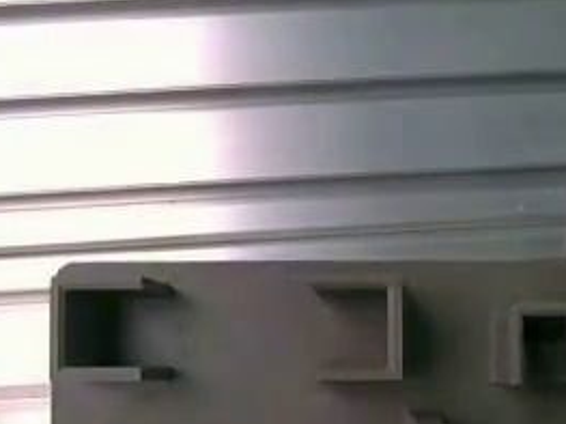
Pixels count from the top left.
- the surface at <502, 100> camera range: 357 mm
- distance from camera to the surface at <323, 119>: 364 mm
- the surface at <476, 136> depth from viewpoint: 356 mm
